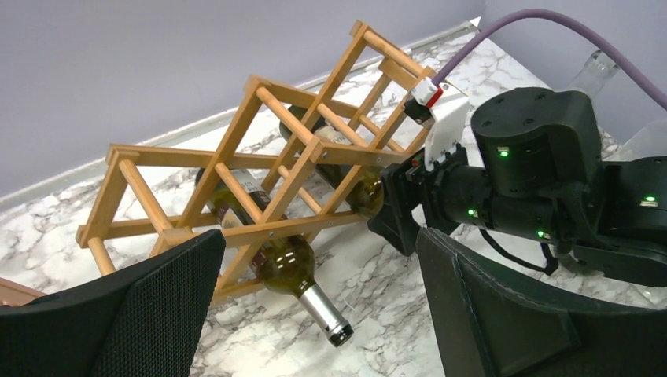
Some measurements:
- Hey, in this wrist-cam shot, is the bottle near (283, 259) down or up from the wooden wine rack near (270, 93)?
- Down.
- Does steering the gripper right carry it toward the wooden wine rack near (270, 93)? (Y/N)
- N.
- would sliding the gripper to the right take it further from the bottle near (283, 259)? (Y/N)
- Y.
